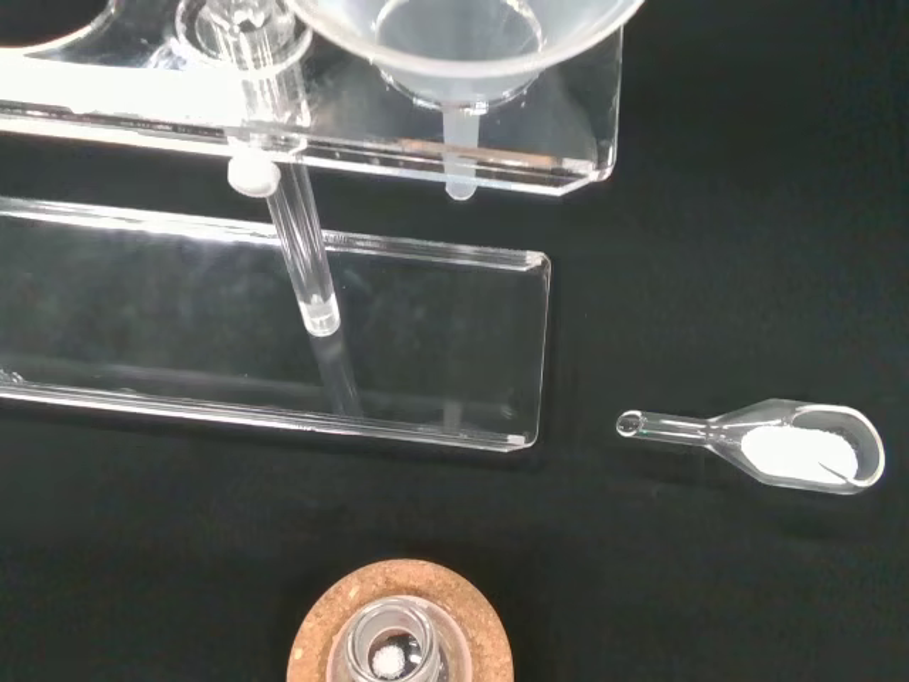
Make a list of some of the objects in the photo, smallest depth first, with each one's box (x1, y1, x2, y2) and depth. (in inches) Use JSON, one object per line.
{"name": "white plastic funnel", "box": [287, 0, 643, 199], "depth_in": 8.7}
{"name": "clear acrylic rack", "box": [0, 0, 642, 452], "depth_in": 15.3}

